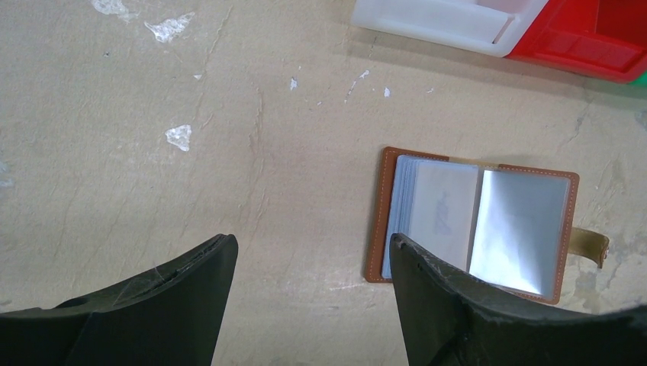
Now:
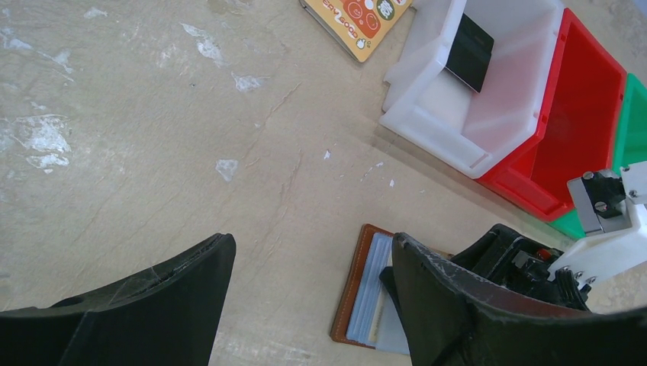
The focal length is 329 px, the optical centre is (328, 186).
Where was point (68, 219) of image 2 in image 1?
[39, 237]
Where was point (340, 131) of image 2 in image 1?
[301, 49]
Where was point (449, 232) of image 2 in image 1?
[479, 130]
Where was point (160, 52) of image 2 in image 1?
[54, 27]
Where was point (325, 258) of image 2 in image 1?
[326, 202]
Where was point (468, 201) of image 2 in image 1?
[499, 84]
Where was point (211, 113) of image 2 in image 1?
[140, 81]
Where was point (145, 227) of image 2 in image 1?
[117, 224]
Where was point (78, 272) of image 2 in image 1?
[71, 283]
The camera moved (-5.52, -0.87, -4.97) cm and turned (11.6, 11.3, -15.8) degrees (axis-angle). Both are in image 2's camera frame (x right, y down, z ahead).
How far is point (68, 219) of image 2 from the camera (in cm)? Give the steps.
Match in image 1: (39, 237)
Lens distortion: small
Without the rotation = (39, 237) rotated by (-11.6, -11.3, 15.8) degrees = (-130, 213)
Disparity in x = -130 − 68 = -198 px
Pixels from centre = -130 − 328 = -458 px
Depth = (focal length × move right − pixels from centre × move ahead) / disparity = (329 × (-5.52) − (-458) × (-4.97)) / (-198) = (-1816.08 − 2276.26) / (-198) = -4092.34 / (-198) = 20.7 cm
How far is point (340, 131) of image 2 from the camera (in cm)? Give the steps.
Match in image 1: (301, 49)
Lens distortion: small
Without the rotation = (301, 49) rotated by (-11.6, -11.3, 15.8) degrees = (267, 108)
Disparity in x = 267 − 340 = -73 px
Pixels from centre = 267 − 328 = -61 px
Depth = (focal length × move right − pixels from centre × move ahead) / disparity = (329 × (-5.52) − (-61) × (-4.97)) / (-73) = (-1816.08 − 303.17) / (-73) = -2119.25 / (-73) = 29.0 cm
